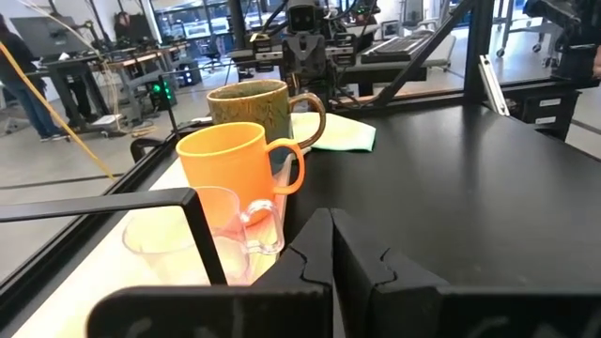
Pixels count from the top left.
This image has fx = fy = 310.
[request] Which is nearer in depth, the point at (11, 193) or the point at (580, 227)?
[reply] the point at (580, 227)
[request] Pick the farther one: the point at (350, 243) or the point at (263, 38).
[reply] the point at (263, 38)
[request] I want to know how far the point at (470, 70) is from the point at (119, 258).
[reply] 0.736m
